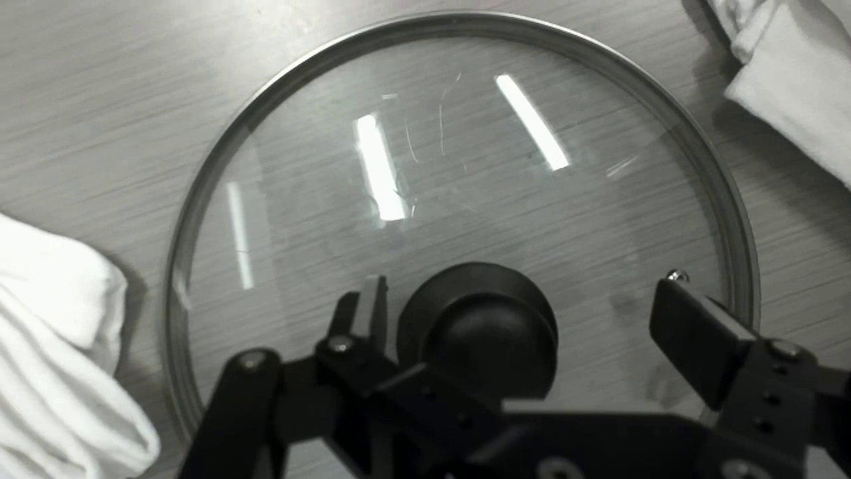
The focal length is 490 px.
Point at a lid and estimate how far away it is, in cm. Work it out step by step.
Location: (462, 138)
Edges: (177, 229), (742, 206)
Apparent span = √((742 - 177)² + (229 - 206)²) = 565 px
Real span ≈ 23.8 cm
Distance from the camera = focal length · real span / apparent span = 490 · 23.8 / 565 = 20.6 cm
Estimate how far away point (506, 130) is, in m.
0.204
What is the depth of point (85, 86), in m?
0.196
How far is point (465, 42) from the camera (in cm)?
19.9
